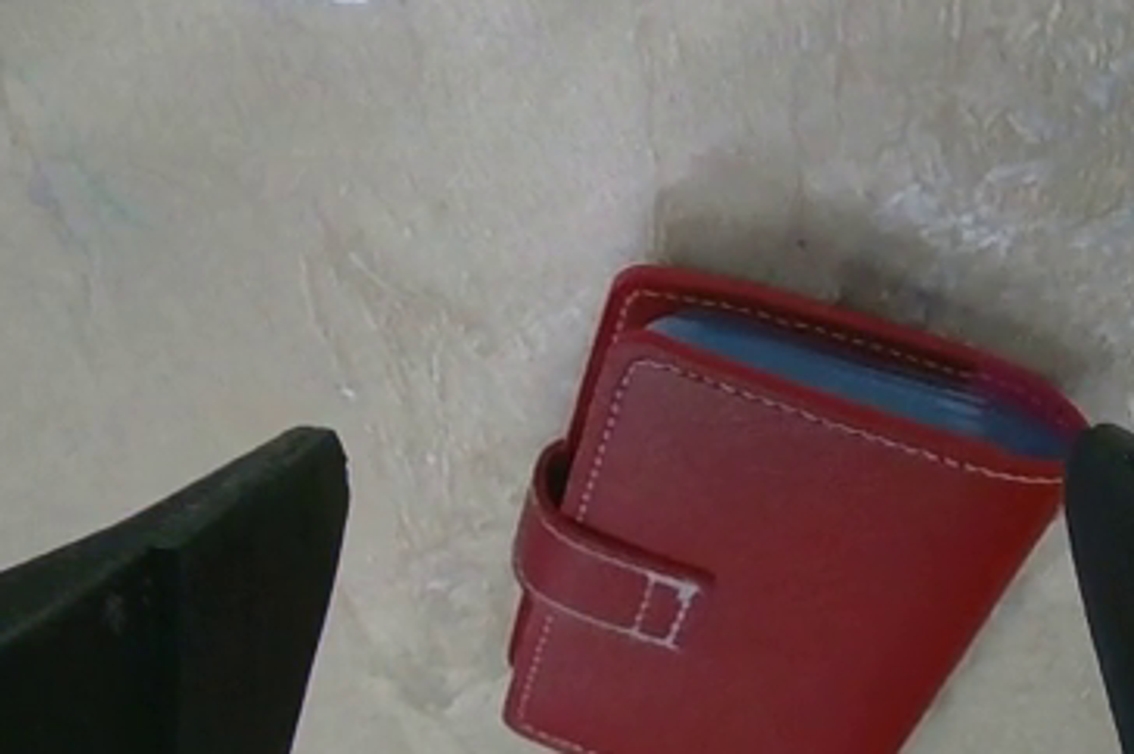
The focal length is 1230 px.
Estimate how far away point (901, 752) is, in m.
0.248
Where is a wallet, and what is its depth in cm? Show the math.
Pixel: (792, 500)
Edges: (533, 473), (983, 623)
Size in the image = √((983 − 533)² + (623 − 473)²) = 474 px
Physical size ≈ 7.7 cm
Distance = focal length × physical size ÷ size in the image = 1230 × 7.7 ÷ 474 = 20.0 cm
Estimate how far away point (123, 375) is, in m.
0.242
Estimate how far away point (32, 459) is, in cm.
26.3
